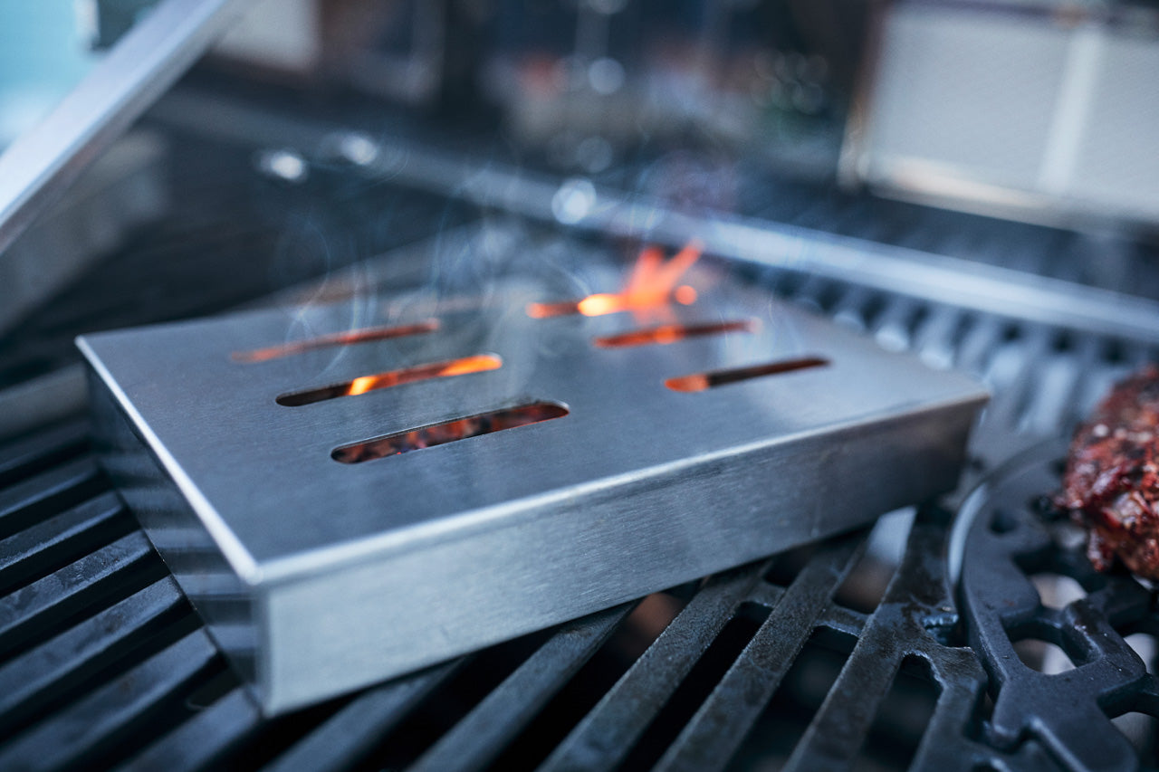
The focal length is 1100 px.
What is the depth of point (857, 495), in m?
0.292
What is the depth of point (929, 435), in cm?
30.0
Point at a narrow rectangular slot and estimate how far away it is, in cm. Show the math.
Pixel: (449, 433)
Edges: (330, 455), (565, 407)
Apparent size = √((565 - 330)² + (455 - 407)²) = 240 px
Real size ≈ 6.2 cm
Depth = focal length · real size / apparent size = 1100 · 6.2 / 240 = 28.4 cm
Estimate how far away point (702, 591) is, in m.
0.270
